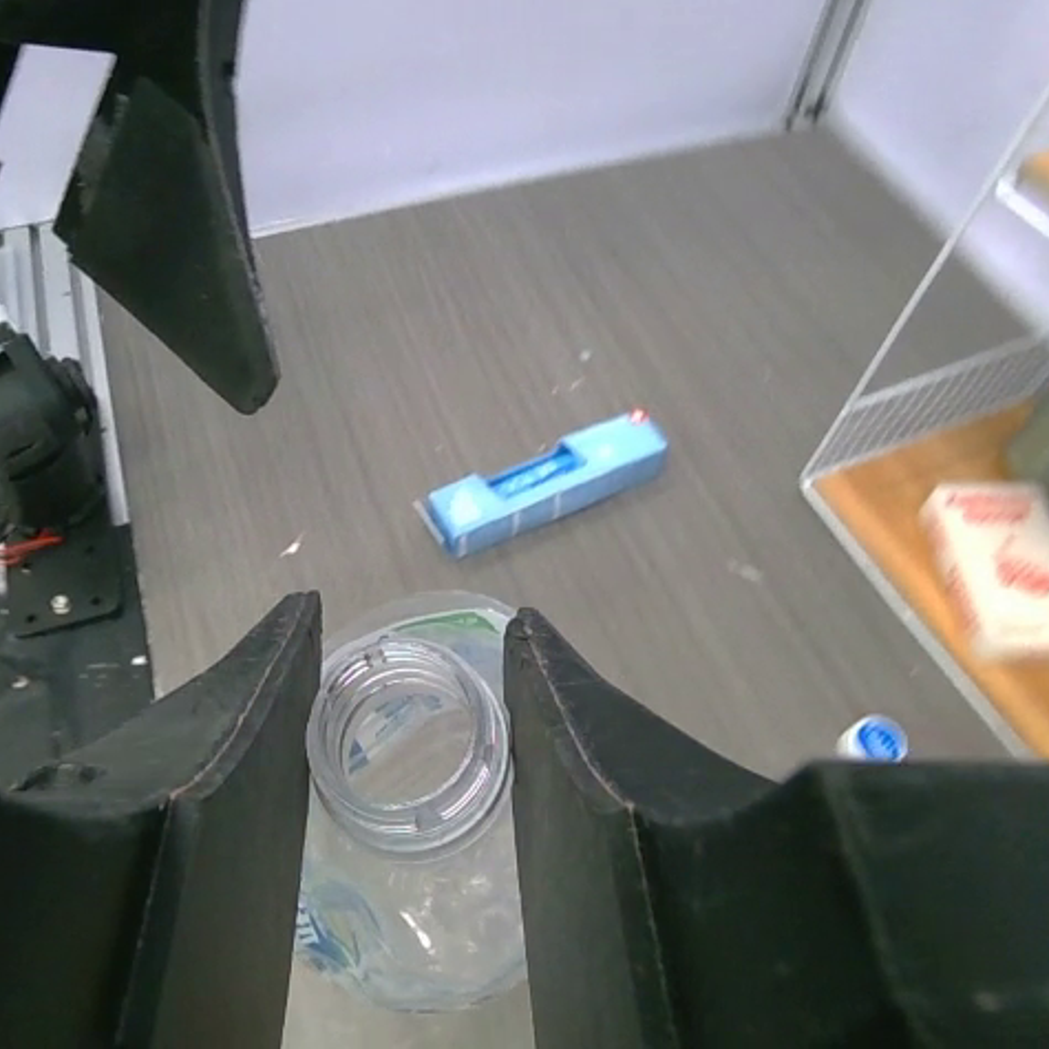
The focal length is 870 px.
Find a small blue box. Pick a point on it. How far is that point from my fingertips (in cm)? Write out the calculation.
Where the fingertips would meet: pixel (411, 622), depth ≈ 14.9 cm
Small blue box: pixel (617, 453), depth ≈ 56.7 cm
Ahead = object depth − fingertip depth = 56.7 − 14.9 = 41.8 cm
Right of the fingertips ≈ 12.7 cm
Down from the fingertips ≈ -6.0 cm
Distance = √(ahead² + right² + down²) = √(41.8² + 12.7² + (-6.0)²) = 44.1 cm
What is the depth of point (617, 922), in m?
0.06
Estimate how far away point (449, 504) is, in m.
0.55
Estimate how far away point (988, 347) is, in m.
0.66
